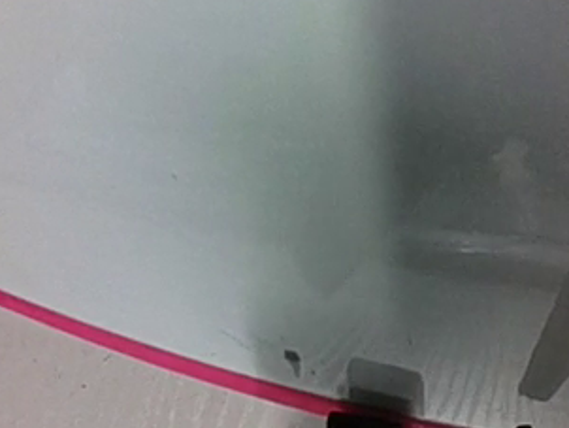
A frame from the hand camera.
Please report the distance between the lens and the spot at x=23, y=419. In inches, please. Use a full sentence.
The z-distance from the camera to the spot at x=23, y=419 is 6.8 in.
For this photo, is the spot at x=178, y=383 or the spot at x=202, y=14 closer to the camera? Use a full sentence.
Looking at the spot at x=178, y=383 and the spot at x=202, y=14, the camera sits closer to the spot at x=202, y=14.
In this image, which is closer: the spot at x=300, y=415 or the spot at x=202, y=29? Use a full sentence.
Looking at the spot at x=300, y=415 and the spot at x=202, y=29, the camera sits closer to the spot at x=202, y=29.
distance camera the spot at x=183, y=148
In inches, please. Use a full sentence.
Seen from the camera, the spot at x=183, y=148 lies at a depth of 3.1 in.
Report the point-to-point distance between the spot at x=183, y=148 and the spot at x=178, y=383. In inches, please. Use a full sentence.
The distance from the spot at x=183, y=148 to the spot at x=178, y=383 is 3.8 in.
